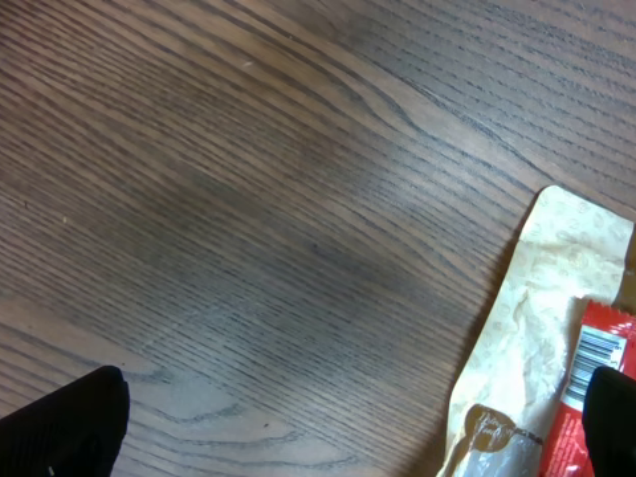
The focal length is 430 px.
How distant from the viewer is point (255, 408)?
207 millimetres

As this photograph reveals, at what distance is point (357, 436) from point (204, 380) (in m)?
0.077

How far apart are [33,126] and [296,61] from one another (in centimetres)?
11.2

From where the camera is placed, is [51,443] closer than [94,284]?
Yes

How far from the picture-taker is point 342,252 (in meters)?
0.188

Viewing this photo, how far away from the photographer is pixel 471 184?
0.178 meters

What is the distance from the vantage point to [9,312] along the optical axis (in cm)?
20.4

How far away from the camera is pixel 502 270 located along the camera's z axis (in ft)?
0.606

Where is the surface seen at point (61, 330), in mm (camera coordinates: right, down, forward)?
(-117, 42, 204)

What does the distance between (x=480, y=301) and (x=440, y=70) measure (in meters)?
0.100

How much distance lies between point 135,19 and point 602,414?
0.655ft

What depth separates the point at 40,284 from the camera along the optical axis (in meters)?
0.200

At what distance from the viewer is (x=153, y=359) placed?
20.5cm

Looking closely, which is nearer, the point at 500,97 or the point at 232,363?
the point at 500,97

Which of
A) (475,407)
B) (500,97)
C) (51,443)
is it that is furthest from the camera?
(475,407)

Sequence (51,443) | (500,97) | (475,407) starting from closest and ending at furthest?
(51,443)
(500,97)
(475,407)

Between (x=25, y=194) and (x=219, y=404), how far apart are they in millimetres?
126

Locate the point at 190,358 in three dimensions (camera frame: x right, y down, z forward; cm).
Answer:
(-5.9, 5.5, 20.3)

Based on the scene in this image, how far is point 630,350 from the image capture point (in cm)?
16.9

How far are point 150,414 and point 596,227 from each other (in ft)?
0.728

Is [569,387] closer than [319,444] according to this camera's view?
Yes

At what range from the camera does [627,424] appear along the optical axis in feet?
0.236

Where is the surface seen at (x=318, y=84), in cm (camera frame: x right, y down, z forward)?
(0.1, -6.2, 17.4)
